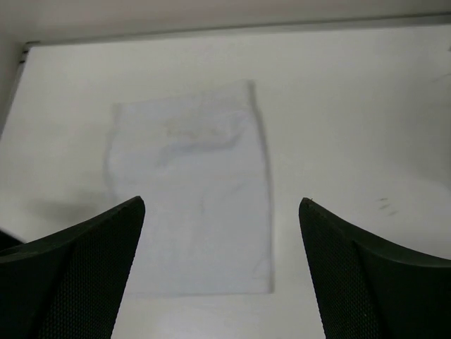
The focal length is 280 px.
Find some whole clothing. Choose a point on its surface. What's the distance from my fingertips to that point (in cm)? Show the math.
Where the fingertips would meet: at (220, 203), depth ≈ 14.9 cm
Whole clothing: at (197, 205), depth ≈ 45.9 cm
Forward = object depth - fingertip depth = 45.9 - 14.9 = 31.0 cm
Right of the fingertips ≈ -5.1 cm
Down from the fingertips ≈ 4.3 cm
Straight-line distance = sqrt(forward^2 + right^2 + down^2) = sqrt(31.0^2 + (-5.1)^2 + 4.3^2) = 31.7 cm
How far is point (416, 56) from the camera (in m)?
0.428
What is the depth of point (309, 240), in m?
0.128
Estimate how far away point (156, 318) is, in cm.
43.2
